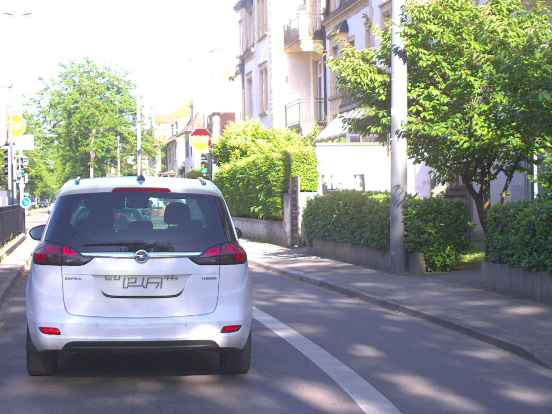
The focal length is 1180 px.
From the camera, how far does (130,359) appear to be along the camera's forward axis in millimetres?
9264

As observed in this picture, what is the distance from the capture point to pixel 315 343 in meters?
12.0

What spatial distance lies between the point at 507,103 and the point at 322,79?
3298 cm

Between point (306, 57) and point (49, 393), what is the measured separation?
4445 centimetres

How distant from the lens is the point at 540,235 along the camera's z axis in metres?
14.9

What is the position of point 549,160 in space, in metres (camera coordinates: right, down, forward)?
(5.52, -0.92, 23.81)

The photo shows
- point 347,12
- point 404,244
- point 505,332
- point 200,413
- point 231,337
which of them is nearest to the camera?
point 200,413

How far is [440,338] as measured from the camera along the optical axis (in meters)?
12.6

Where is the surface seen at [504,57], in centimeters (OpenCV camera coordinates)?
(316, -205, 1633)

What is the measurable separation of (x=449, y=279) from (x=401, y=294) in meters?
2.17

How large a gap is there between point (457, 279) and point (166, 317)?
1048 cm

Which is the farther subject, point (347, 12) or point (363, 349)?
point (347, 12)

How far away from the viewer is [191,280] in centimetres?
881

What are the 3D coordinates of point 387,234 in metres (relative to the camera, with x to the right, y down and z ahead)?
(2.07, 0.50, 21.96)

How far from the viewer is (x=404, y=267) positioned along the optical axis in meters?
20.2

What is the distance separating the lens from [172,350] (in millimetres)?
8687

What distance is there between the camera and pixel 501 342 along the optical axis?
1185 cm

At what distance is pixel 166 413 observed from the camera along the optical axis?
26.5ft

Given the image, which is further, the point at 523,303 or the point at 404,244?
the point at 404,244

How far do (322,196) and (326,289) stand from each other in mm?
8357

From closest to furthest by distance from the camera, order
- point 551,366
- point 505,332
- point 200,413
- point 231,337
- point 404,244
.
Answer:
point 200,413, point 231,337, point 551,366, point 505,332, point 404,244

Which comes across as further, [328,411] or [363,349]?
[363,349]

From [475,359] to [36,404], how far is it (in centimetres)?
431
